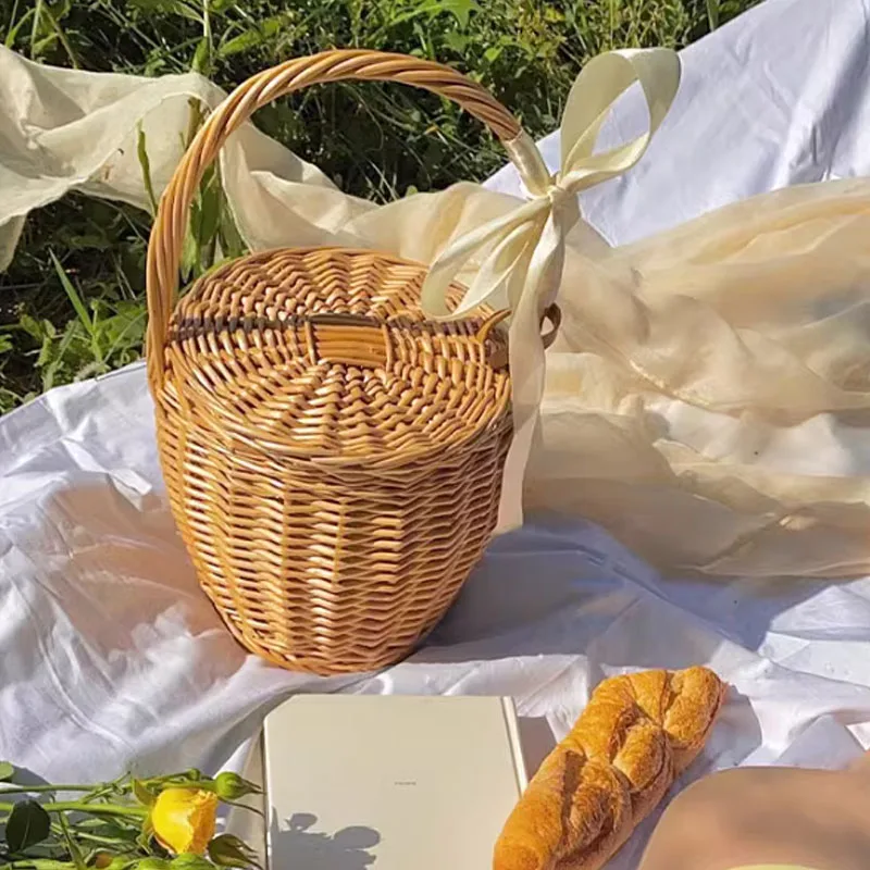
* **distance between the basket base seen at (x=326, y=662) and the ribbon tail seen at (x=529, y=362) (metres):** 0.2
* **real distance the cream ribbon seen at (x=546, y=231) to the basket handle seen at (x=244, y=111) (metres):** 0.2
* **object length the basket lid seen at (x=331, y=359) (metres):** 0.2
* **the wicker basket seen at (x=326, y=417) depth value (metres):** 1.2
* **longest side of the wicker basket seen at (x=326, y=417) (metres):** 0.3
